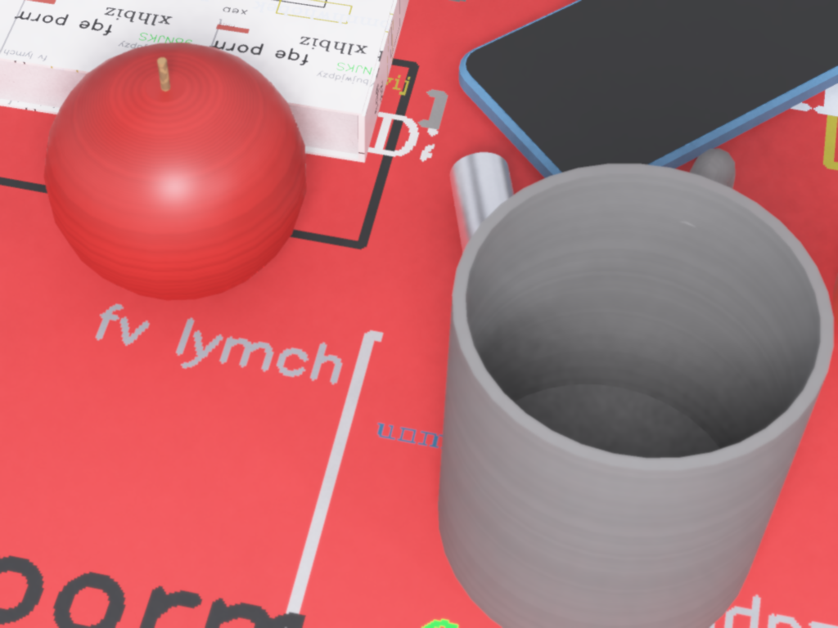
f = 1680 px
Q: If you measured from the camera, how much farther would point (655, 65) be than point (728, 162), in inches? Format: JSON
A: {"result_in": 4.7}
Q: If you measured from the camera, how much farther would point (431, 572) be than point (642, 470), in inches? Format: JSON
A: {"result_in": 3.6}
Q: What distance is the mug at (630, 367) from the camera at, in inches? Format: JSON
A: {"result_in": 18.5}
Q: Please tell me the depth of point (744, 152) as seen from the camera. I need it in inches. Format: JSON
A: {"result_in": 21.2}
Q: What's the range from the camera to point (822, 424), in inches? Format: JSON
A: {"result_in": 18.8}
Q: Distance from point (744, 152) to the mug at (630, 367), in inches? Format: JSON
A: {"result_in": 4.2}
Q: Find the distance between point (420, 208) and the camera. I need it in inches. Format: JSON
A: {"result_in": 20.5}
